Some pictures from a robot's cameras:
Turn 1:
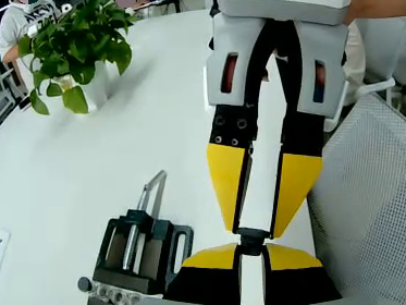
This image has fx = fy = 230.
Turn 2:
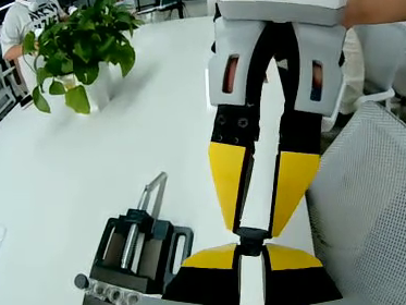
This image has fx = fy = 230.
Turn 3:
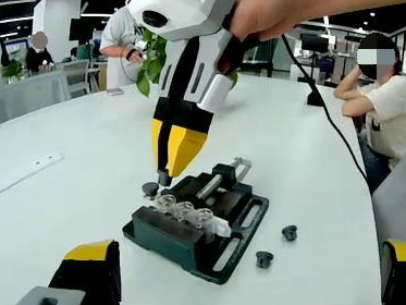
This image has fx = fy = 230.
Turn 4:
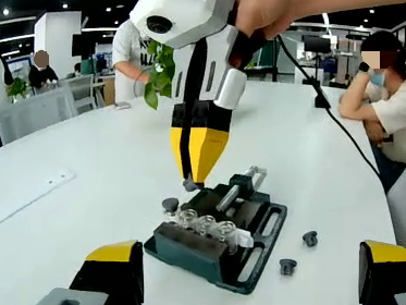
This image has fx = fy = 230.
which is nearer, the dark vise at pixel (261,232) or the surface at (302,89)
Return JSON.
{"result": "dark vise at pixel (261,232)"}
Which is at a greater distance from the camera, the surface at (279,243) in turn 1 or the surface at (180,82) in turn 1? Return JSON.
{"result": "surface at (180,82) in turn 1"}
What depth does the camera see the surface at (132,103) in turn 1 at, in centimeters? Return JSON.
{"result_cm": 58.5}
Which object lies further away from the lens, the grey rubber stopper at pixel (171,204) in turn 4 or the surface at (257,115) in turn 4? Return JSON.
{"result": "surface at (257,115) in turn 4"}
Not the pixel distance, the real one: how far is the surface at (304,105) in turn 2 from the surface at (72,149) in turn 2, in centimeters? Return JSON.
{"result_cm": 52.8}
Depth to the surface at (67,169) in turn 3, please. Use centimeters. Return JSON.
{"result_cm": 39.7}
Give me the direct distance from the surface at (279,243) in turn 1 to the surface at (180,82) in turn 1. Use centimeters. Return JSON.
{"result_cm": 49.2}
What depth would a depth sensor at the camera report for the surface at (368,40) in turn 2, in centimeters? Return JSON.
{"result_cm": 85.7}
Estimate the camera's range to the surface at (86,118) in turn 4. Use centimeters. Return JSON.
{"result_cm": 97.4}
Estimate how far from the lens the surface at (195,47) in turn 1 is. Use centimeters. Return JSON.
{"result_cm": 82.0}
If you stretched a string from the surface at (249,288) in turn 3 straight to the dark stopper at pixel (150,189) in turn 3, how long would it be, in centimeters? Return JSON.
{"result_cm": 13.9}
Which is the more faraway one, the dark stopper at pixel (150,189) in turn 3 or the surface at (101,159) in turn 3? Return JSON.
{"result": "surface at (101,159) in turn 3"}
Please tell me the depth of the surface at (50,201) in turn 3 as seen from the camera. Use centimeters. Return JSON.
{"result_cm": 30.4}
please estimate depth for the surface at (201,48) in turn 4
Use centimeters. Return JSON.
{"result_cm": 20.8}
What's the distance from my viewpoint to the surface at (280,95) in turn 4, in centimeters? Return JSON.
{"result_cm": 121.1}
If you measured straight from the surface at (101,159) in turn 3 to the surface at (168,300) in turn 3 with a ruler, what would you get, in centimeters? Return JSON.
{"result_cm": 32.9}
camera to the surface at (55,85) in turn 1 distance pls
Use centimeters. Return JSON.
{"result_cm": 49.2}
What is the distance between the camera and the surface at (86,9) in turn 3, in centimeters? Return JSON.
{"result_cm": 452.7}
